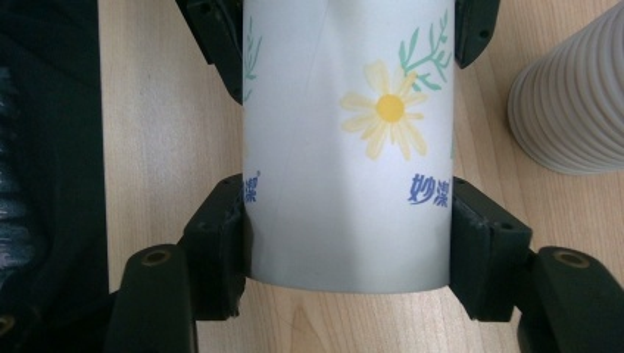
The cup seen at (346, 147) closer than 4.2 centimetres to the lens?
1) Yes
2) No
2) No
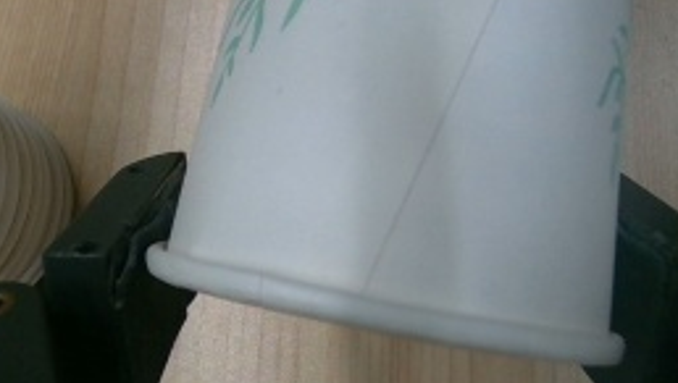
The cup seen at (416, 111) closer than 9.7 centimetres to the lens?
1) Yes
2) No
1) Yes
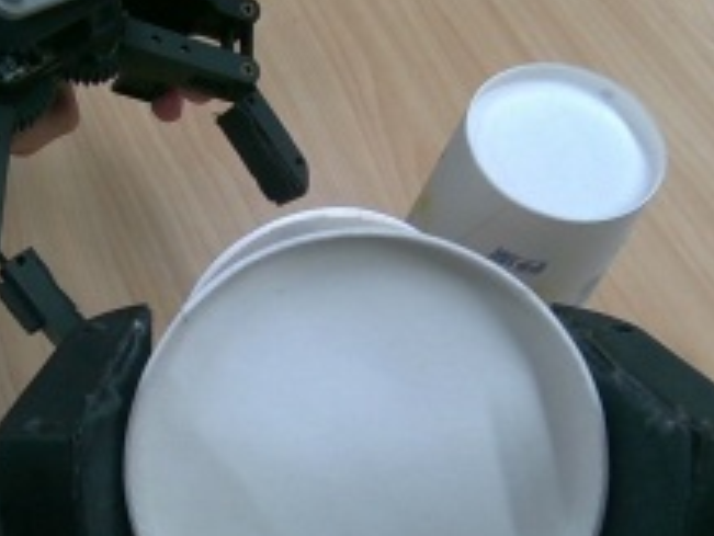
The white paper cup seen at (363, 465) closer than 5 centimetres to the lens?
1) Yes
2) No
2) No
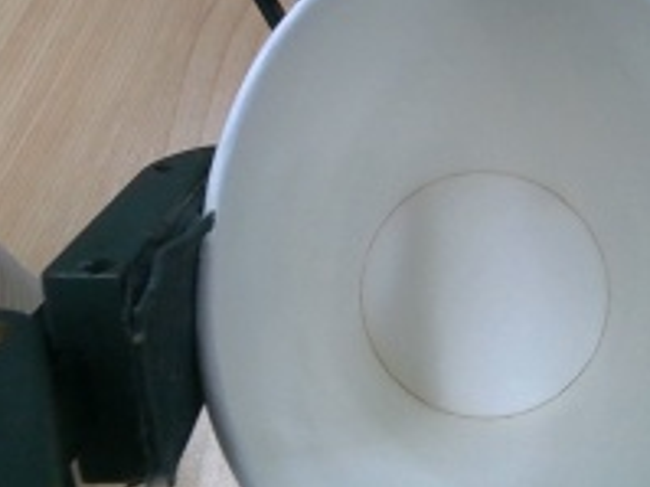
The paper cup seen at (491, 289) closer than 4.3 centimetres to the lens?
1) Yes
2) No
2) No
